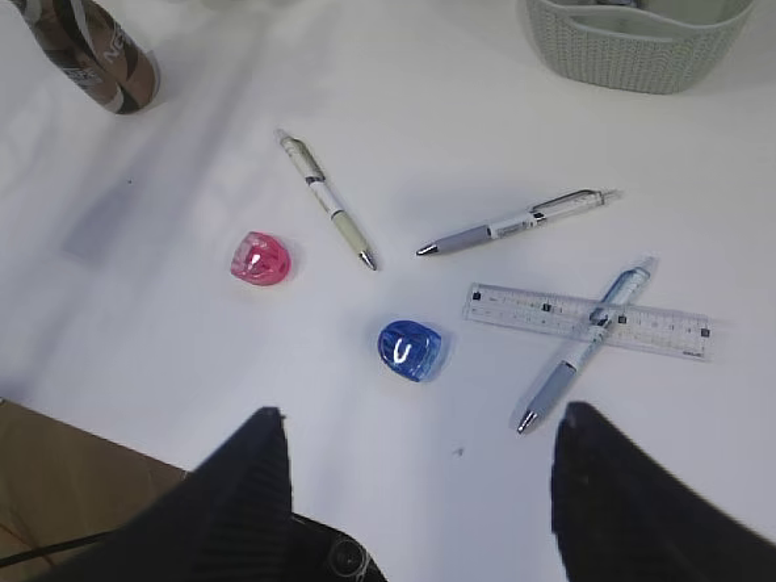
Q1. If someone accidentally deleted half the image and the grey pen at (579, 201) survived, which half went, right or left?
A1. Left.

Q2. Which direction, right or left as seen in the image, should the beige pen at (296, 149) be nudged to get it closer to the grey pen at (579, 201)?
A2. Right.

